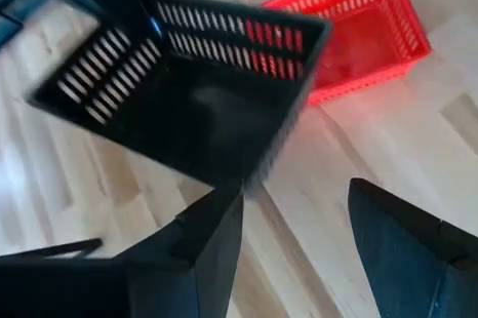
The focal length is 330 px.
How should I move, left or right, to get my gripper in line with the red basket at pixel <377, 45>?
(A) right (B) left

A

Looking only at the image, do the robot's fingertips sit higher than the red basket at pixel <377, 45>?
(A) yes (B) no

B

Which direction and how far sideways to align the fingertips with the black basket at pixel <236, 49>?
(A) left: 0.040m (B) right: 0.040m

A

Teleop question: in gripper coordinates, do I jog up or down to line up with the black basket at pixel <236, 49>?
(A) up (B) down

A

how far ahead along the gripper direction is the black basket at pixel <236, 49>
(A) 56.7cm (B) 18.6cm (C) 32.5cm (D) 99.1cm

B

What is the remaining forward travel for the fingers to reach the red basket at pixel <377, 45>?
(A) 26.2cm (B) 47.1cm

A

